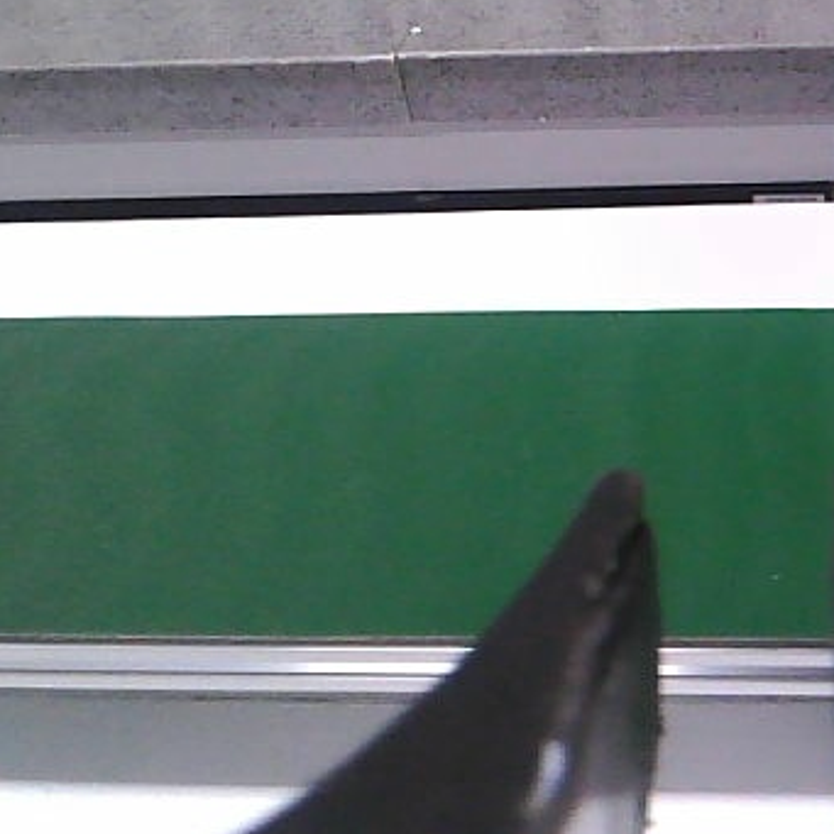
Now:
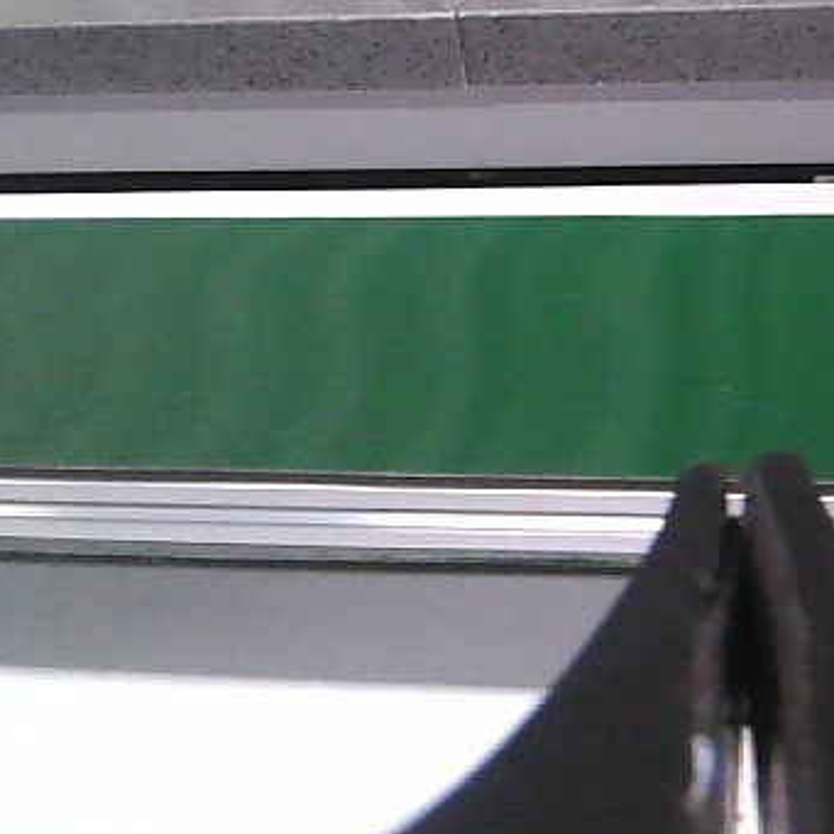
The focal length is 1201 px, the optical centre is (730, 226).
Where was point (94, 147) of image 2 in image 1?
[36, 176]
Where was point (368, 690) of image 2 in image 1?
hidden
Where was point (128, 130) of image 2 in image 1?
[69, 160]
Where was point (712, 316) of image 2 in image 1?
[665, 437]
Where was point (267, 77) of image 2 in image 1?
[209, 114]
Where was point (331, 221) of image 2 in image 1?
[294, 318]
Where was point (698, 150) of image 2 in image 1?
[640, 172]
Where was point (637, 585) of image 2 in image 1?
on the gripper
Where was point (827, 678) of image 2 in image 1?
on the gripper
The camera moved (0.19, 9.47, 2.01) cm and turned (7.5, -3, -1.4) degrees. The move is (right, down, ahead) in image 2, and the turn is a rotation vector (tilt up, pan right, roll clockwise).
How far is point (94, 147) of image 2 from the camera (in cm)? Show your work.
In image 1: (36, 176)
Lens distortion: small
With the camera's turn undone = (36, 176) rotated by (-7.5, 3, 1.4) degrees = (116, 317)
Disparity in y = 317 − 147 = 170 px
Pixels from centre = 317 − 226 = 91 px
Depth = (focal length × move down − pixels from centre × move ahead) / disparity = (1201 × 9.47 − 91 × 2.01) / 170 = (11373.47 − 182.91) / 170 = 11190.56 / 170 = 65.8 cm
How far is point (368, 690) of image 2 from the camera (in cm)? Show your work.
In image 1: hidden, so can't triangulate
Depth by eye ≈ 33.8 cm
